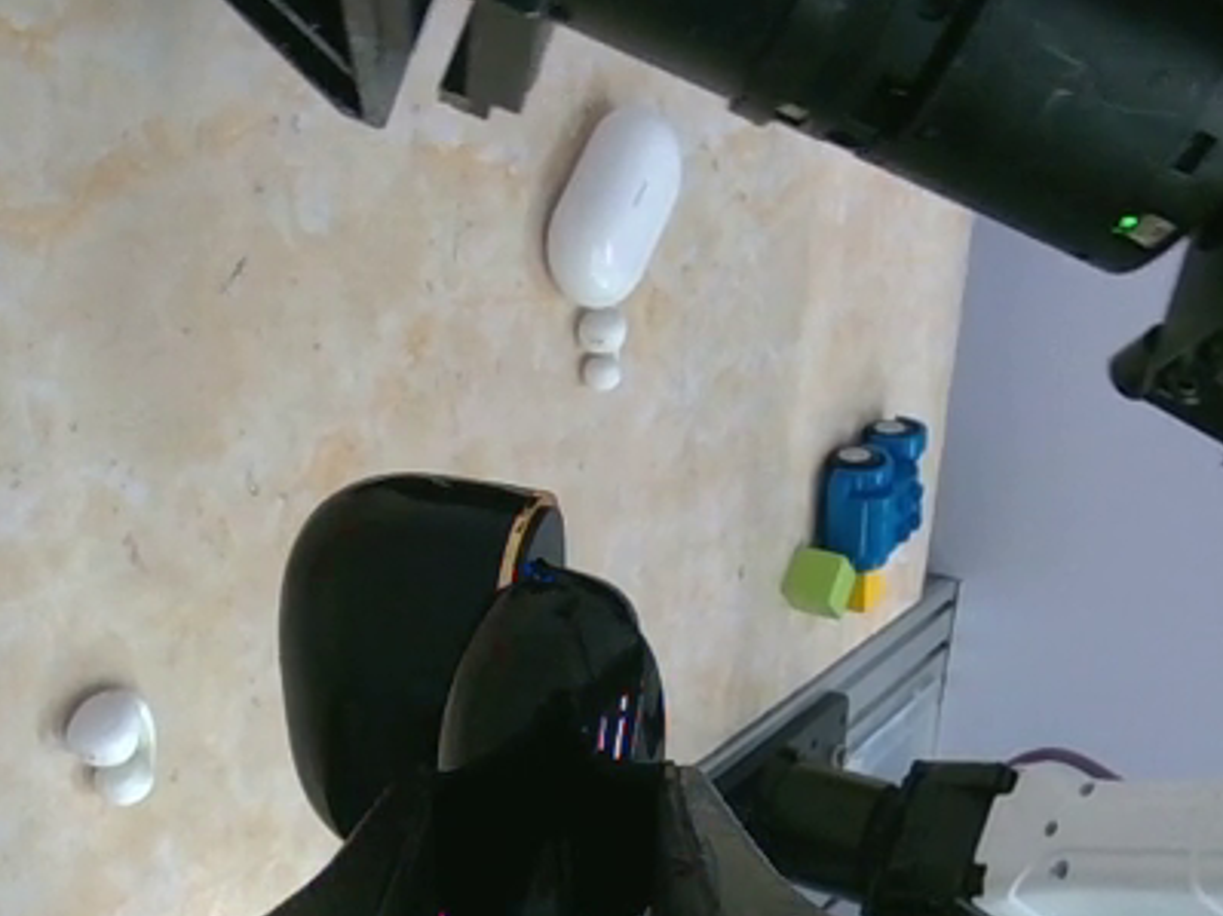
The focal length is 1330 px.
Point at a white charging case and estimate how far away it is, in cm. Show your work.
Location: (614, 203)
Opposite edges: (571, 296), (658, 121)
Span in pixels = √((658 - 571)² + (296 - 121)²) = 195 px
Physical span ≈ 6.3 cm
Distance = focal length · physical span / span in pixels = 1330 · 6.3 / 195 = 43.0 cm
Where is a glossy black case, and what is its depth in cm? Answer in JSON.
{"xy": [550, 755], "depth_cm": 12.9}
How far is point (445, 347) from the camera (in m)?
0.386
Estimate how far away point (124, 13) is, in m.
0.272
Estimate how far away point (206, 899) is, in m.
0.353
